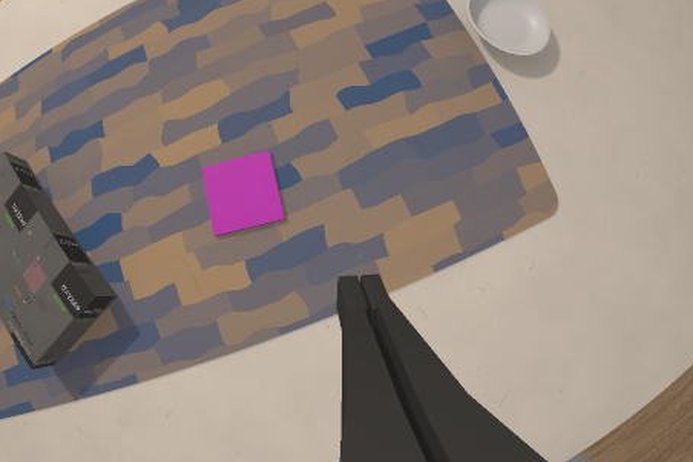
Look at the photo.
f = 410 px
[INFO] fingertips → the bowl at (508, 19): 0.336 meters
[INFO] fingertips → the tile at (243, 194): 0.206 meters
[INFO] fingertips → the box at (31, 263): 0.291 meters
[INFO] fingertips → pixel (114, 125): 0.307 meters
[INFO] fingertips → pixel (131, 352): 0.256 meters
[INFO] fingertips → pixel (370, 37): 0.279 meters
